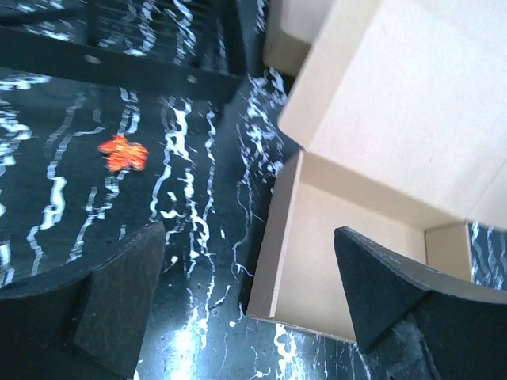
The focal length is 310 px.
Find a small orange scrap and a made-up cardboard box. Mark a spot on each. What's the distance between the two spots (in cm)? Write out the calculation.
Small orange scrap: pixel (125, 154), depth ≈ 32.4 cm
Made-up cardboard box: pixel (394, 111), depth ≈ 34.4 cm
Difference across the image ≈ 29.7 cm
Depth difference = 34.4 − 32.4 = 2.0 cm
Total distance = √(difference across the image² + depth difference²) = √(29.7² + 2.0²) = 29.8 cm
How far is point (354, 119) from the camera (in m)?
0.34
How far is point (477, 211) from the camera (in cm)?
40.5
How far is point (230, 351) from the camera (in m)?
0.31
